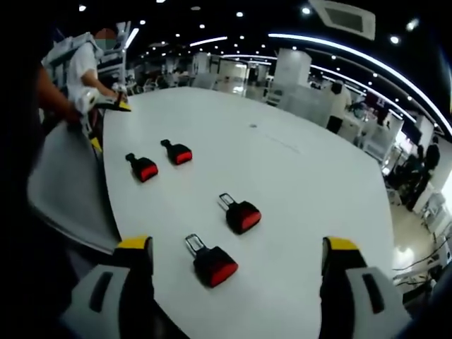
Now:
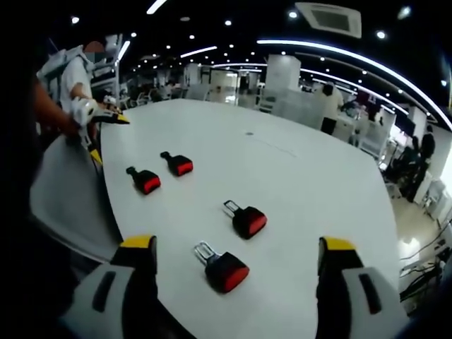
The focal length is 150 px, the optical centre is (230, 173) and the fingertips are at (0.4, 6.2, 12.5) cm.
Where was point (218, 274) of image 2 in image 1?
[206, 267]
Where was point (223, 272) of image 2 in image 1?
[211, 266]
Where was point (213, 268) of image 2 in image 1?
[202, 261]
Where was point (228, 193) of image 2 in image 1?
[225, 186]
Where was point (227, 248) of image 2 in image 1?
[218, 242]
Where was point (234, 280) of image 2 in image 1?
[222, 275]
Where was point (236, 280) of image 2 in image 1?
[223, 276]
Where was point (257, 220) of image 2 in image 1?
[251, 216]
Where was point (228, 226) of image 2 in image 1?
[221, 219]
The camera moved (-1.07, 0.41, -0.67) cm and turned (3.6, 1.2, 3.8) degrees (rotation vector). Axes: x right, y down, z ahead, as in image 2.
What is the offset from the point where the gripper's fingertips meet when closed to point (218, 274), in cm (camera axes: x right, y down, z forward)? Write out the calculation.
Match in image 1: (206, 267)
Lens distortion: too large to triangulate
Estimated depth ≈ 16.7 cm
Right of the camera ≈ -1.7 cm
Down from the camera ≈ 13.5 cm
From the fingertips = (right, down, depth) - fingertips = (-1.7, 13.5, 16.7) - (0.4, 6.2, 12.5) = (-2.1, 7.3, 4.2) cm
Between the fingers? no
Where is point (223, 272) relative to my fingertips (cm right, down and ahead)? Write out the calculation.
Match in image 1: (211, 266)
Lens distortion: too large to triangulate
Estimated depth ≈ 16.9 cm
Right of the camera ≈ -1.0 cm
Down from the camera ≈ 13.3 cm
From the fingertips = (right, down, depth) - fingertips = (-1.0, 13.3, 16.9) - (0.4, 6.2, 12.5) = (-1.4, 7.1, 4.4) cm
Between the fingers? no
